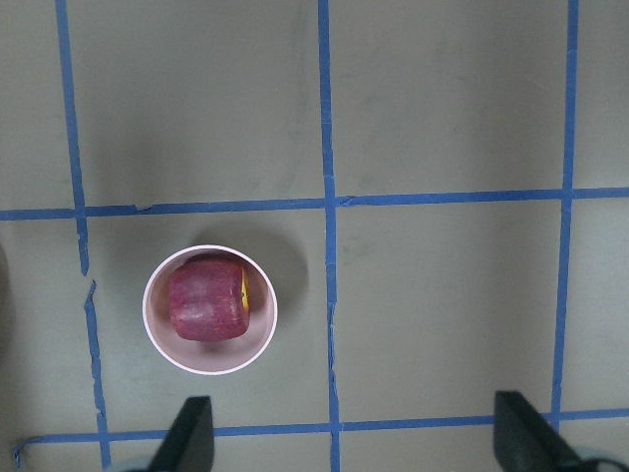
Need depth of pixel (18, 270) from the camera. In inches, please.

around 17.9 inches

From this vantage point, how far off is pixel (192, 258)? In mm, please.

around 427 millimeters

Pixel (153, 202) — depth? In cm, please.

around 44.9 centimeters

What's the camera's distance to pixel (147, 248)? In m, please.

around 0.457 meters

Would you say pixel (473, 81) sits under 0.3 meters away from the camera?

nope

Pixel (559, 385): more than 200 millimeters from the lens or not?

yep

